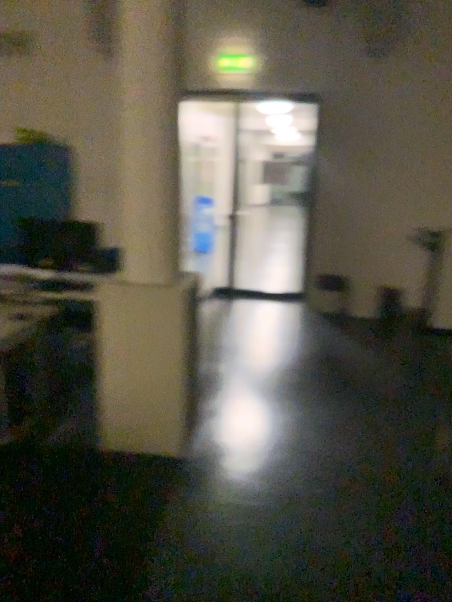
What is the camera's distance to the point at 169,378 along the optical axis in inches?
109

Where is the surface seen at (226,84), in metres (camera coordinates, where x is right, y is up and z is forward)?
(0.00, 1.03, 2.50)

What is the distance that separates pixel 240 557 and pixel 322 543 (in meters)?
0.36

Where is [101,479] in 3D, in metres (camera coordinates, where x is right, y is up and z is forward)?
(-0.63, -0.94, 2.58)

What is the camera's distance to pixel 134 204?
103 inches

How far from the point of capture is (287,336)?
4.88 metres

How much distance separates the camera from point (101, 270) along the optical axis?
264 centimetres

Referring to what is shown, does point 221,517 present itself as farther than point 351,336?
No

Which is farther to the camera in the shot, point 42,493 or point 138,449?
point 138,449

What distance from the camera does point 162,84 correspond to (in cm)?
249

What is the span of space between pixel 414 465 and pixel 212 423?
117 cm

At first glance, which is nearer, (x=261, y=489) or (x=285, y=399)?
(x=261, y=489)

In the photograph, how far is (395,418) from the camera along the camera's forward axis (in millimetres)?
3307

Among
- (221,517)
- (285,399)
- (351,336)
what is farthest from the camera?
(351,336)

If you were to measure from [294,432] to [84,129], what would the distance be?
2.07m

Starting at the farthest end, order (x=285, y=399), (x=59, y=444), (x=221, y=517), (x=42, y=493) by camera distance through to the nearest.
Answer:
(x=285, y=399), (x=59, y=444), (x=42, y=493), (x=221, y=517)

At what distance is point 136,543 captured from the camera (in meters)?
2.14

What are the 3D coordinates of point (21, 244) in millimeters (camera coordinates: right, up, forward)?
(-1202, 294, 3010)

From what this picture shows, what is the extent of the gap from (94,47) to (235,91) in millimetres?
702

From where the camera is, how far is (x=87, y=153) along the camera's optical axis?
252cm

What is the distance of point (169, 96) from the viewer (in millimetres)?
2514

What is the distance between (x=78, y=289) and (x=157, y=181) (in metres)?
1.08

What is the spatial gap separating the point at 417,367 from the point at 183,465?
2.31 m
